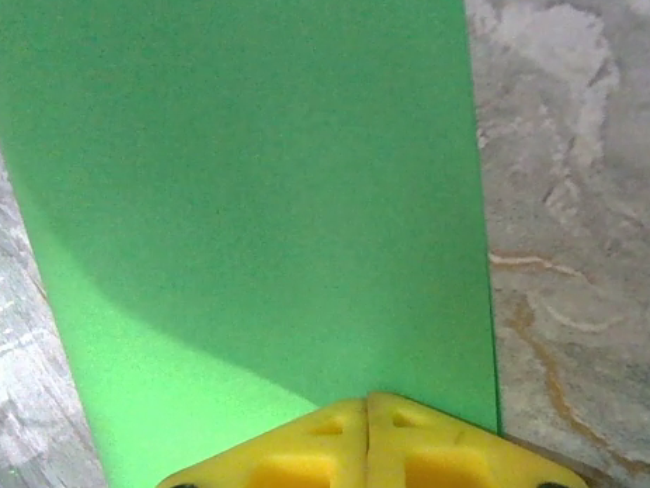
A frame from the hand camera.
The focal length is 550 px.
<question>how far the grey marbled table at 642,159 from the spot at pixel 609,190
[centimetres]</question>
<answer>0.5cm</answer>
<question>how far away is the spot at pixel 274,381 from the camera in this shot
[centimetres]</question>
<answer>11.2cm</answer>
<question>For the grey marbled table at 642,159 and the spot at pixel 80,80, which is farther from the camera?</question>
<answer>the spot at pixel 80,80</answer>
<question>Find the distance between the spot at pixel 437,182 and the camera. [centimetres]</question>
<answer>7.2cm</answer>
<question>Along the viewing direction, how far away is the spot at pixel 609,190? [centimetres]</question>
<answer>5.7cm</answer>
<question>Could you estimate how far the spot at pixel 416,20 is from the camera? [centimetres]</question>
<answer>6.6cm</answer>
<question>Estimate the distance from the camera to the spot at pixel 454,31. [centimetres]</question>
<answer>6.3cm</answer>
